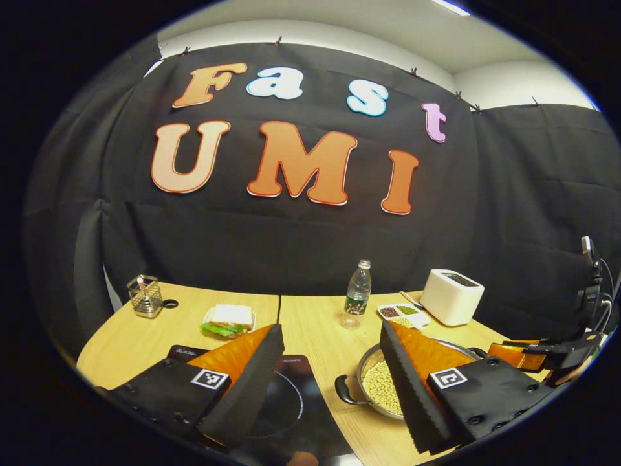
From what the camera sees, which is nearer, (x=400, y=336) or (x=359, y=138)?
(x=400, y=336)

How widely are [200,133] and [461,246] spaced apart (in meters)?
1.379

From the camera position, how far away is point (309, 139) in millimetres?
689

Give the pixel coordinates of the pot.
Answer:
[367, 359]

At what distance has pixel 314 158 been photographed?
0.702 meters

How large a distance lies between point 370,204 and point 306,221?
263 mm

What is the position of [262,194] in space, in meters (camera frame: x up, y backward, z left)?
(0.152, -0.699, 0.170)

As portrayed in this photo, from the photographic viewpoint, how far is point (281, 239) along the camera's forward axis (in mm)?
745

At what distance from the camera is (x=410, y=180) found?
0.796 m

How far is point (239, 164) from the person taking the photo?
65.9cm

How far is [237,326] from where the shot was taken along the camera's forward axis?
437 mm

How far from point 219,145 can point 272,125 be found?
20.3cm

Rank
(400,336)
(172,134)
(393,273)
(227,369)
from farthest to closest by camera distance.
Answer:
(393,273), (172,134), (400,336), (227,369)

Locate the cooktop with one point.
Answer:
(286,401)

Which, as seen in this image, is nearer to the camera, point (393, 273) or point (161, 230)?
point (161, 230)

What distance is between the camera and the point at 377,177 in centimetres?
76.4

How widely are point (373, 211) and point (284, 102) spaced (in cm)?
60.8

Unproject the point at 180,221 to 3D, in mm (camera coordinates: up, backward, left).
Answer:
(48, -654, 479)

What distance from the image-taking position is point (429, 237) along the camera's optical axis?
87.2 cm
